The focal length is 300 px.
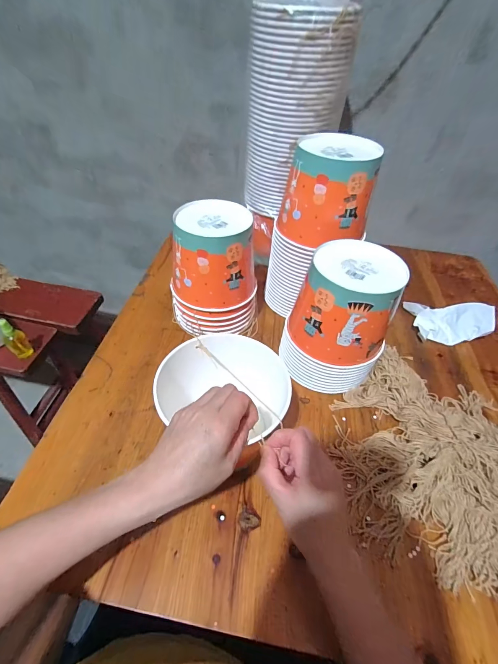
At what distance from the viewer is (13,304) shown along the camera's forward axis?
35.87 inches

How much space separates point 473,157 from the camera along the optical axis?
0.732 metres

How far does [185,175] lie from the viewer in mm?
824

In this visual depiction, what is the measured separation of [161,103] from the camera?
2.397 feet

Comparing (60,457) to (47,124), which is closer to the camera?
(60,457)

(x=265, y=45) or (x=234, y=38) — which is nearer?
(x=265, y=45)

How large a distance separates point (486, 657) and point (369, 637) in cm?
15.7

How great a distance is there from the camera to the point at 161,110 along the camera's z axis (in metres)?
0.739

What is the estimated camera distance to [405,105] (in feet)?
2.233

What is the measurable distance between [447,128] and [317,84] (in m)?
0.378

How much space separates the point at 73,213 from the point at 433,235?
1.068m

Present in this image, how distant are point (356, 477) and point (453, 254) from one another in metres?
0.747

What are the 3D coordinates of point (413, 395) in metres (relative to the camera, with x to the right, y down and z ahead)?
(0.267, 0.106, 0.505)

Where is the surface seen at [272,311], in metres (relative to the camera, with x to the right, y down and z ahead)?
(0.048, -0.043, 0.662)

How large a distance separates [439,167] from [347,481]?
2.442 feet

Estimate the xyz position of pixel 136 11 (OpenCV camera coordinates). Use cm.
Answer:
(-23.0, -64.5, 62.7)

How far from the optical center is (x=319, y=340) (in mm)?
462

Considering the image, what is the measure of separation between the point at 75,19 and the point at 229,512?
987mm

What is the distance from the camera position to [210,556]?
0.356 m

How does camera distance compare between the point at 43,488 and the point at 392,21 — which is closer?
the point at 43,488

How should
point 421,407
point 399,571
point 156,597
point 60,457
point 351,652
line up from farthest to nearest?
1. point 421,407
2. point 60,457
3. point 399,571
4. point 156,597
5. point 351,652

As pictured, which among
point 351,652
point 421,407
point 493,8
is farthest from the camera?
point 493,8

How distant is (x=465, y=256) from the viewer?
2.845 feet
